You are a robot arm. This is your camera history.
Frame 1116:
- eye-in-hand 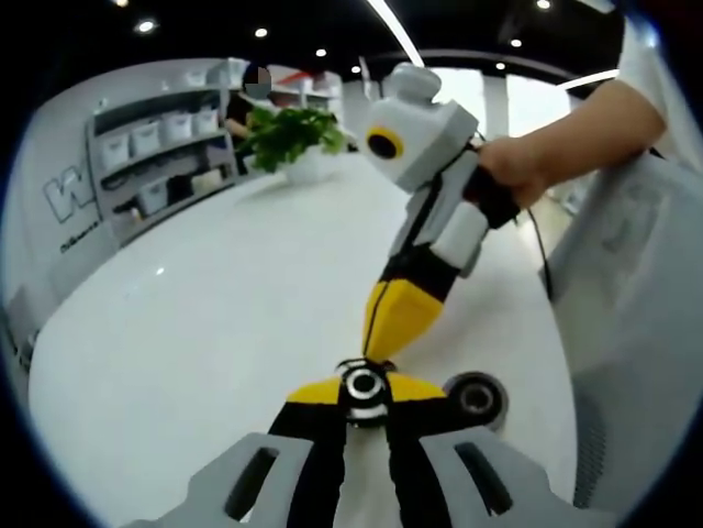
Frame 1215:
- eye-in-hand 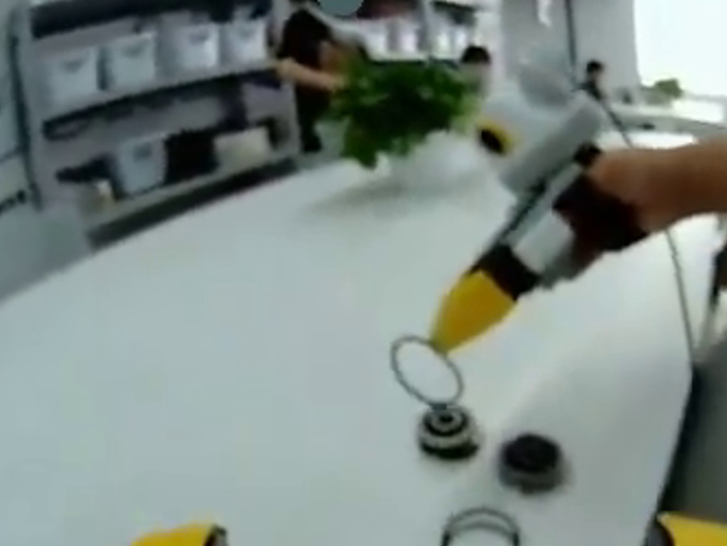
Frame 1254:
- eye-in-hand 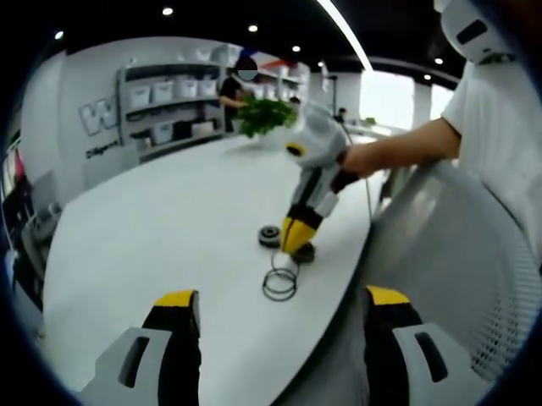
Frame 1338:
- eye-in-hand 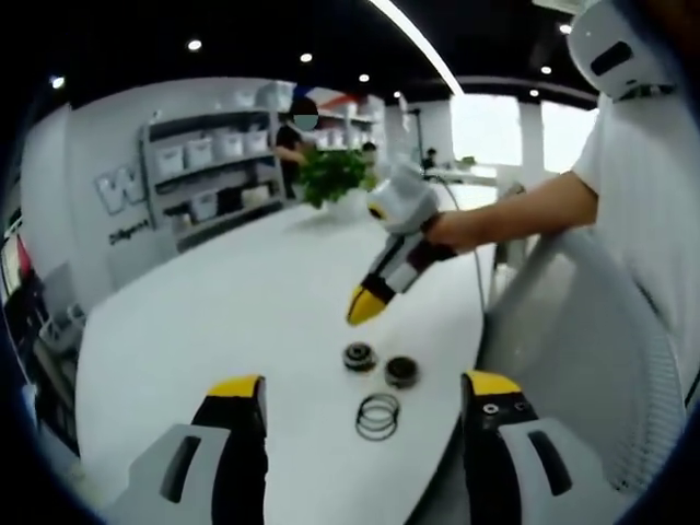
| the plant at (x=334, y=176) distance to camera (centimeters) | 83.2 |
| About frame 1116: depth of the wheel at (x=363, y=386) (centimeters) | 11.9 |
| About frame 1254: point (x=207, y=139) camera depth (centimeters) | 258.7 |
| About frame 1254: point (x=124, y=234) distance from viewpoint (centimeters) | 30.6 |
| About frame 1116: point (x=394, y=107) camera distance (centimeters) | 11.9 |
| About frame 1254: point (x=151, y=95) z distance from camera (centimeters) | 139.7 |
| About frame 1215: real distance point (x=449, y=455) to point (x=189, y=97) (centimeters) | 278.2 |
